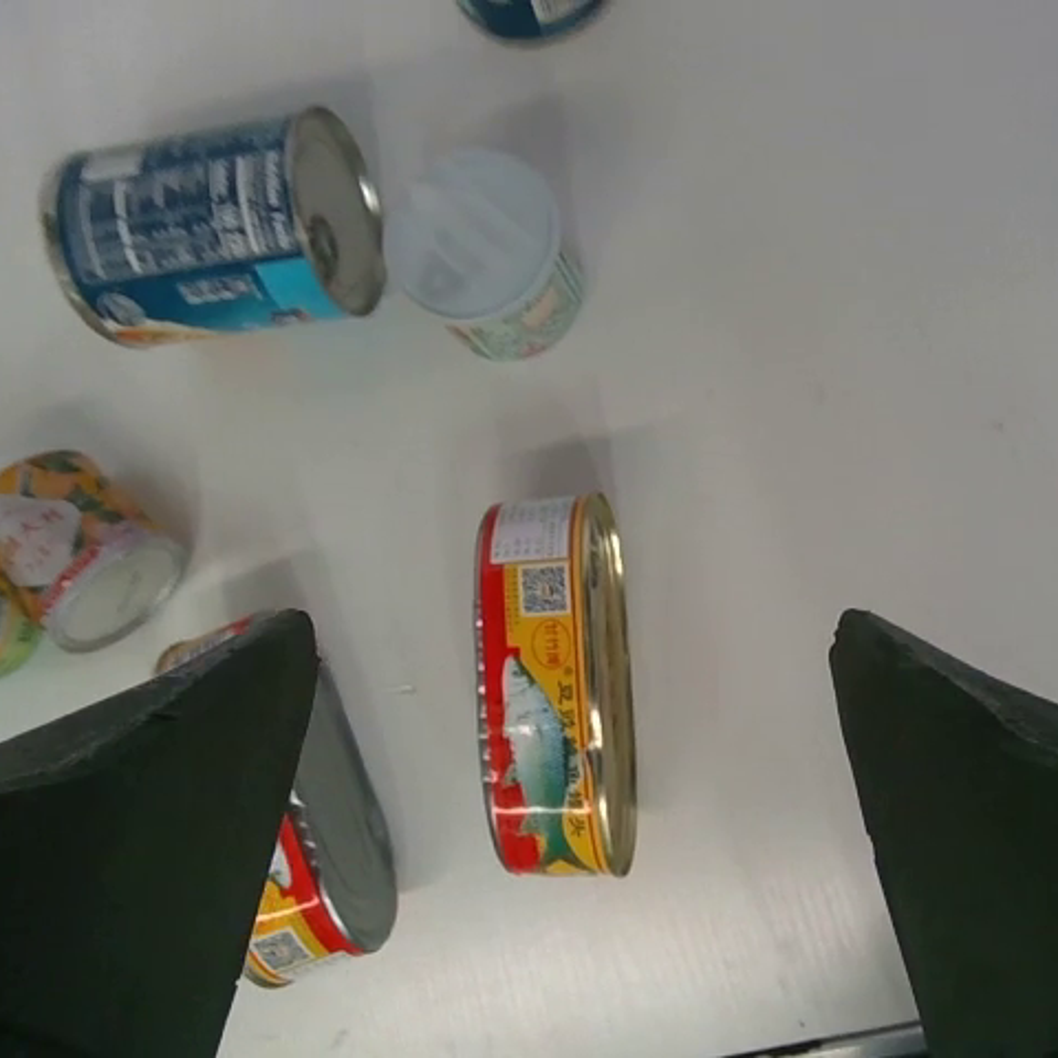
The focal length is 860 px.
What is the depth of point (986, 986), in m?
0.092
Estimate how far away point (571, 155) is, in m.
0.391
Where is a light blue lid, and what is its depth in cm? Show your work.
Location: (474, 236)
Endpoints: (413, 299), (538, 174)
Apparent size = √((538 - 413)² + (299 - 174)²) = 177 px
True size ≈ 6.6 cm
Depth = focal length × true size / apparent size = 860 × 6.6 / 177 = 32.1 cm
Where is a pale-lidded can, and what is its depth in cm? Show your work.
Location: (42, 523)
Endpoints: (14, 595), (116, 485)
Apparent size = √((116 - 14)² + (595 - 485)²) = 150 px
True size ≈ 6.1 cm
Depth = focal length × true size / apparent size = 860 × 6.1 / 150 = 35.0 cm
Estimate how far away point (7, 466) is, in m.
0.362
